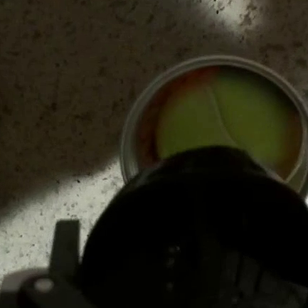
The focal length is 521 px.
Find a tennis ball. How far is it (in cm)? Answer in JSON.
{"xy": [233, 113], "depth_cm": 21.5}
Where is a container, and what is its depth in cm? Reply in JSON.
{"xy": [217, 62], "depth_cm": 20.2}
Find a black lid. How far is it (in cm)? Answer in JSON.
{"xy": [198, 248], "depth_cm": 15.3}
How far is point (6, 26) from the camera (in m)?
0.459
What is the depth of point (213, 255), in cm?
15.4
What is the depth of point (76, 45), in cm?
44.0
